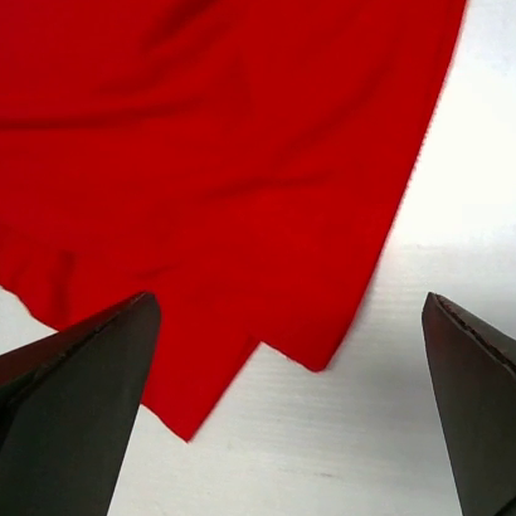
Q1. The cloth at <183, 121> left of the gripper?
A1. Yes

